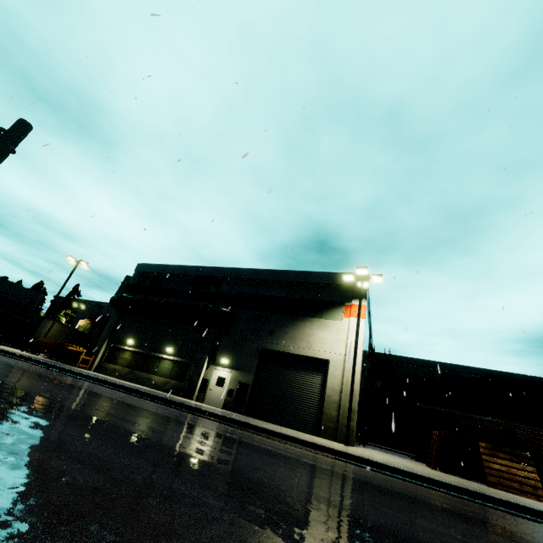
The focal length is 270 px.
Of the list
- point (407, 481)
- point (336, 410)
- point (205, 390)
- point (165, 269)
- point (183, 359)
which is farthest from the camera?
point (165, 269)

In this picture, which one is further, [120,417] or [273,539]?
[120,417]

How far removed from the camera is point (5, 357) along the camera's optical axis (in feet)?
54.2

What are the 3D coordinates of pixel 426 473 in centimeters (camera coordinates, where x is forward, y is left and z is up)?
(1048, -597, -778)

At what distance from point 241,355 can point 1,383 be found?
47.1 ft

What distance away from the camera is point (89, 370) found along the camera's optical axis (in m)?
23.7

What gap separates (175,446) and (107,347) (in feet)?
78.0

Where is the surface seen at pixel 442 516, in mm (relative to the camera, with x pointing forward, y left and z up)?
(5215, -3284, -4702)

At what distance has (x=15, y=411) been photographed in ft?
15.0

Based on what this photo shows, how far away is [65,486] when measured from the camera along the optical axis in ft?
7.98

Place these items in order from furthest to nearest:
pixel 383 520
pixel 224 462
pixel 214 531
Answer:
pixel 224 462
pixel 383 520
pixel 214 531

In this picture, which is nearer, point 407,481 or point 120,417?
point 120,417

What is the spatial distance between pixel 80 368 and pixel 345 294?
22.3 metres

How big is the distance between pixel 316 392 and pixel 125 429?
46.4 feet

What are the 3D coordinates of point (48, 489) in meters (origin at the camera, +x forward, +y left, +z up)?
(2.31, 1.89, -1.85)

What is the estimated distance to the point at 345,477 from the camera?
6641 mm

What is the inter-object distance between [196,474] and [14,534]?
248 cm

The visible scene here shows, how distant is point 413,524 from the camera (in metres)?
4.13

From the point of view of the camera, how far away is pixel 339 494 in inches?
189

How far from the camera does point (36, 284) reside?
7012 centimetres

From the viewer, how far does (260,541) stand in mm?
2375

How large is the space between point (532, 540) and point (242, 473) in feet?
19.0

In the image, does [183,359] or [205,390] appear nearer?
[205,390]
